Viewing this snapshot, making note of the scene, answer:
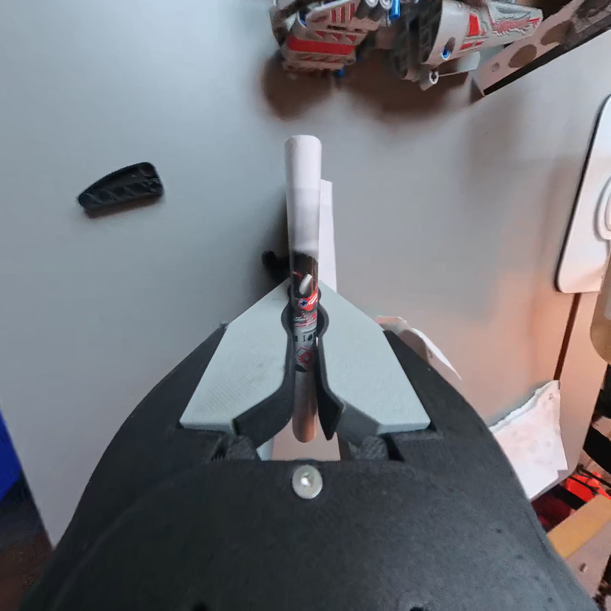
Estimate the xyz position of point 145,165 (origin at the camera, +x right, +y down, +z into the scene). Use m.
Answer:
(-0.083, -0.073, 0.134)

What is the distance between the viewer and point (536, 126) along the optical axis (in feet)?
0.819

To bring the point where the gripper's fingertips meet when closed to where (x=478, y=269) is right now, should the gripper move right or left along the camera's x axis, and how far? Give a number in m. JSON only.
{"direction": "right", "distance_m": 0.179}

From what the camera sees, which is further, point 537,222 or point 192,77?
point 537,222

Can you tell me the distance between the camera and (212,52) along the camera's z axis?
0.139 meters

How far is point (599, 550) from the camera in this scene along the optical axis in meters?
0.443

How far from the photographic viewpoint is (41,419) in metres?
0.145

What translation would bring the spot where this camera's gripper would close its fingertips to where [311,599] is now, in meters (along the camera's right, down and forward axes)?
(0.001, 0.056, -0.116)

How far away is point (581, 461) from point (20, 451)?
11.210 ft

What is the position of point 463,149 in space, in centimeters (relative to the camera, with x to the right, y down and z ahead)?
(13.6, -13.5, 22.1)

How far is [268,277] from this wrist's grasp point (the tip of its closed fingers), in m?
0.038

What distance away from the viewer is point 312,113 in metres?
0.167

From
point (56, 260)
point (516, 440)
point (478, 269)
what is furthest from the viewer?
point (516, 440)

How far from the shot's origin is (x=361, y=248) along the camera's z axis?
0.204 metres

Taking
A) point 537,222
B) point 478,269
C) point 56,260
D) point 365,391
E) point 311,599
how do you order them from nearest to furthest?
point 311,599
point 365,391
point 56,260
point 478,269
point 537,222

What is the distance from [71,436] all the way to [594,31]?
1.302 feet

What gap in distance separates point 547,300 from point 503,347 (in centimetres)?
9.0

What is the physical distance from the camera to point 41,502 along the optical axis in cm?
15.4

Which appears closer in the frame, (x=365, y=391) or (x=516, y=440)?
(x=365, y=391)

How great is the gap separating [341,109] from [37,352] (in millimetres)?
234

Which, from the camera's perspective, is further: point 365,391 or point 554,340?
point 554,340

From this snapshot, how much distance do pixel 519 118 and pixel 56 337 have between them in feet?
1.305

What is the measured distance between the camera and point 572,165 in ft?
0.938

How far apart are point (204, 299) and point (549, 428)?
0.514m

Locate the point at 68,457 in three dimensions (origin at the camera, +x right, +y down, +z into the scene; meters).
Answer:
(-0.143, 0.092, 0.155)

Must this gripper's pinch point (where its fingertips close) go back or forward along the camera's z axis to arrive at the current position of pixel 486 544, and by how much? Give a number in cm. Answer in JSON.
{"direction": "back", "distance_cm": 11.1}

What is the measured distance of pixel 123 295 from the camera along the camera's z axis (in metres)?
0.148
